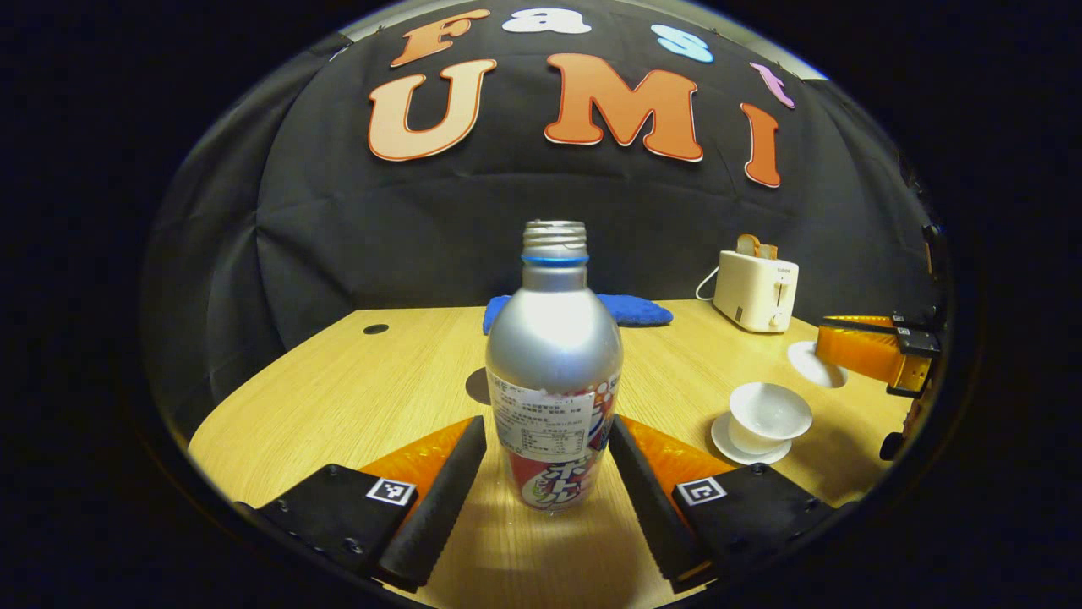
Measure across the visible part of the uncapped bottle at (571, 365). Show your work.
True size ≈ 5.3 cm
Opposite edges: (486, 365), (620, 365)
Size in the image = 620 − 486 = 134 px
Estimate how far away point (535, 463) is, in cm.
10.8
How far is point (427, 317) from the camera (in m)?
0.500
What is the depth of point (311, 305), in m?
0.486
